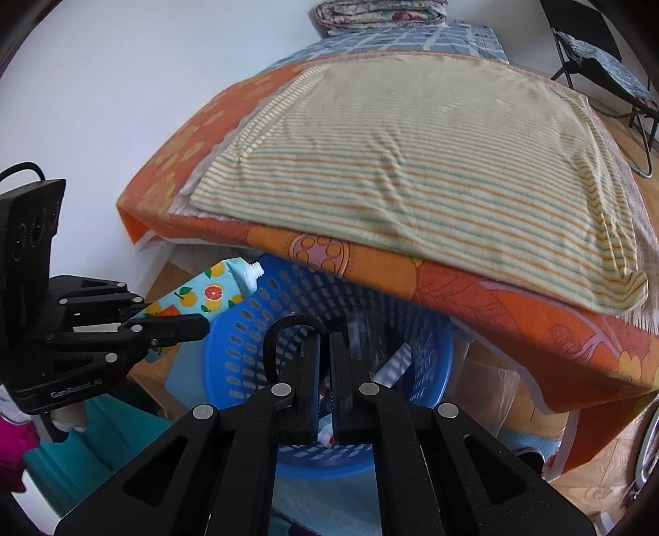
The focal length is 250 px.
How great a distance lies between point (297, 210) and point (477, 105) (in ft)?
0.879

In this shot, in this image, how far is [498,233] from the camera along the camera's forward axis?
0.154 meters

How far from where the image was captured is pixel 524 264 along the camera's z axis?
0.137 meters

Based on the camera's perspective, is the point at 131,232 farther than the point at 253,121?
Yes

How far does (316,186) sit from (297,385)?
0.190 metres

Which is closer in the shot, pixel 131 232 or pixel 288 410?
pixel 288 410

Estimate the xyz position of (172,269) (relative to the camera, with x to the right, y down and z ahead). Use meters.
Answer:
(-0.534, -0.016, 0.779)

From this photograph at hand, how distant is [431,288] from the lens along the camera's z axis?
6.23 inches

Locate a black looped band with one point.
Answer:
(271, 342)

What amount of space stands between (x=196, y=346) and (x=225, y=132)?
19.61 inches

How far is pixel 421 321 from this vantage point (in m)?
0.256

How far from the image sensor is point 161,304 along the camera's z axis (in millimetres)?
133

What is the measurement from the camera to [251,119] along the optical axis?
0.379m

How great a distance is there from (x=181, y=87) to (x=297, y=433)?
41.02 inches

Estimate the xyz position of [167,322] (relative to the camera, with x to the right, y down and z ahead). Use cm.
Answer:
(-9.3, 2.8, 12.7)

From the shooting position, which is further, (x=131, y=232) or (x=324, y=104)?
(x=131, y=232)

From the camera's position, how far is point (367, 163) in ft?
0.728

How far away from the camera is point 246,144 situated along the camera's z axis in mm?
312
